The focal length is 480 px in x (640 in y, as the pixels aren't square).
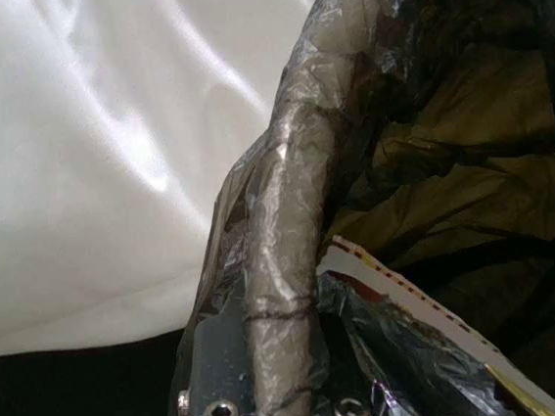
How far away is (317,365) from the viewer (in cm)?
10.5

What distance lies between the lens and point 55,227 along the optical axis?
20.3 centimetres

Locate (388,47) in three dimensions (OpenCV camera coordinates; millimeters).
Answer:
(30, -33, 138)

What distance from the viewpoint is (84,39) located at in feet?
0.723

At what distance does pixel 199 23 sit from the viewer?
241 millimetres

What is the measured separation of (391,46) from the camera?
5.46 inches

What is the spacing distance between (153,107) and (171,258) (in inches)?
2.29

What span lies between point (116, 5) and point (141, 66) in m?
0.023

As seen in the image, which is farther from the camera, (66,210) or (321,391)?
(66,210)

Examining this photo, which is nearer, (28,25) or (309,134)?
(309,134)

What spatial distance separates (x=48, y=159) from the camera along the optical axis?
0.646 ft

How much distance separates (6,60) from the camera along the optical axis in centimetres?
18.6

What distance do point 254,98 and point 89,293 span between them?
114 mm

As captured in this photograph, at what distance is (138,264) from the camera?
0.235 meters

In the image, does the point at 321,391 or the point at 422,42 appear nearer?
the point at 321,391

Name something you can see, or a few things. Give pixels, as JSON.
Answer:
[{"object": "snack wrapper", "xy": [440, 321]}]

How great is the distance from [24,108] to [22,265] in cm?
5.2

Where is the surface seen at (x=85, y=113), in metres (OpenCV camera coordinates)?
(-0.085, -0.032, 0.207)
